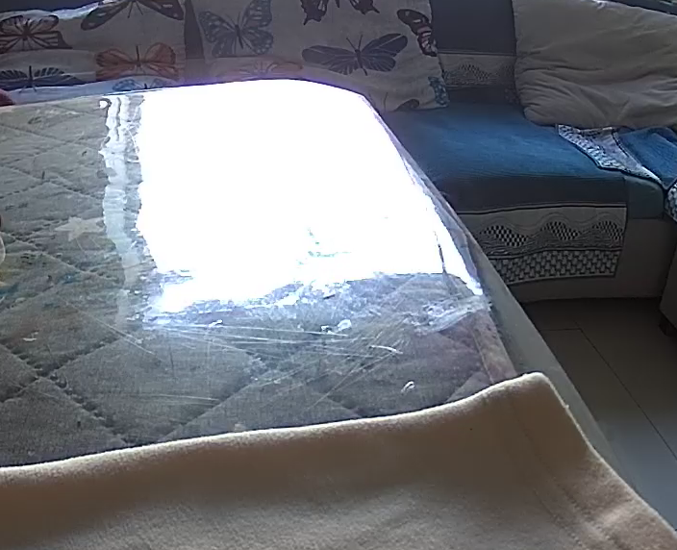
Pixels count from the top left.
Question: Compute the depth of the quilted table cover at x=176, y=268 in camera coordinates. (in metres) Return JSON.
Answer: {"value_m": 0.285}

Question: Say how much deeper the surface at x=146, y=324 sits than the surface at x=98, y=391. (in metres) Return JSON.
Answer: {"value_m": 0.035}

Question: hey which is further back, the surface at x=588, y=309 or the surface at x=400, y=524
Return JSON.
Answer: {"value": "surface at x=588, y=309"}

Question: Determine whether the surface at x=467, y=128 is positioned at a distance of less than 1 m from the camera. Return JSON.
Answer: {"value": false}

